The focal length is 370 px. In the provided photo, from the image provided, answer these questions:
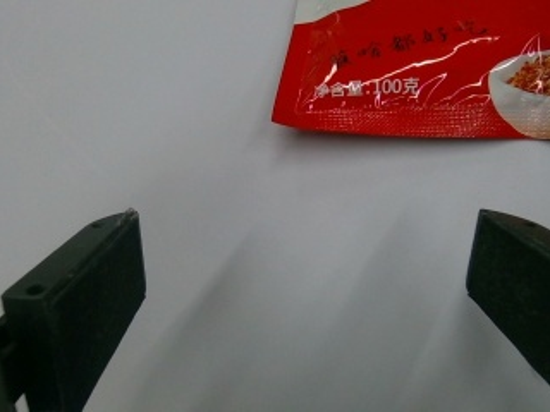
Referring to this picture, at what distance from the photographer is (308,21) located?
168 mm

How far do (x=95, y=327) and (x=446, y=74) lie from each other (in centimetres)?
13.2

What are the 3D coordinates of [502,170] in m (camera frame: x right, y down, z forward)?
(0.077, -0.012, 0.128)

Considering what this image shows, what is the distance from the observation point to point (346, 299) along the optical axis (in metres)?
0.12

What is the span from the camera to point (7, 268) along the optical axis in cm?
13.9

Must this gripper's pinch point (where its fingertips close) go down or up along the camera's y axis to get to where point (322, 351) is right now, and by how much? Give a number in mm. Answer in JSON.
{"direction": "down", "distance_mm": 35}

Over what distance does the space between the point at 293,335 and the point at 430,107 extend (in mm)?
90

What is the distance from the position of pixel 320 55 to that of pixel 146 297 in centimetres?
11.2

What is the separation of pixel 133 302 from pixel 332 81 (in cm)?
10.2

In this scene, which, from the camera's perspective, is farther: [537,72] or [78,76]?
[78,76]

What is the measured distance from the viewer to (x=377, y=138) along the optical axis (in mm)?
142

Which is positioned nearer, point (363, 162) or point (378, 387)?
point (378, 387)

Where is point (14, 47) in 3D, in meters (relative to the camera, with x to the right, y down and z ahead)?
(-0.147, -0.090, 0.205)

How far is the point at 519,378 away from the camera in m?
0.10

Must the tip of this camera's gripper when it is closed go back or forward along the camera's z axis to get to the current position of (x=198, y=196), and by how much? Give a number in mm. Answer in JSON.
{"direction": "forward", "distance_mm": 28}

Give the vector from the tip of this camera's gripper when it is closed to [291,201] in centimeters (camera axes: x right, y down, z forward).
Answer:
(-0.1, -0.9, 2.1)

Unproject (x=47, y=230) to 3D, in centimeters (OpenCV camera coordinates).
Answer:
(-9.0, 1.0, 14.4)

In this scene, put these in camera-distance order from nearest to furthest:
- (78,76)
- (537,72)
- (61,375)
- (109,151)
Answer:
(61,375), (537,72), (109,151), (78,76)

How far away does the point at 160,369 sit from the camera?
11.4cm

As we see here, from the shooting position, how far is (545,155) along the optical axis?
129 mm

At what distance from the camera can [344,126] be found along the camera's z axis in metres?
0.13

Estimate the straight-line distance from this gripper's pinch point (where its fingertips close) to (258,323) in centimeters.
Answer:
3.2

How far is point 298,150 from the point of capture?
0.14 m

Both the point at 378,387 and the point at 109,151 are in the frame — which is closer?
the point at 378,387

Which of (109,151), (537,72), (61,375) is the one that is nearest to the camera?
(61,375)

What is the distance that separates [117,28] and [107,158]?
0.09 m

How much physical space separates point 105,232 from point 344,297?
0.238 ft
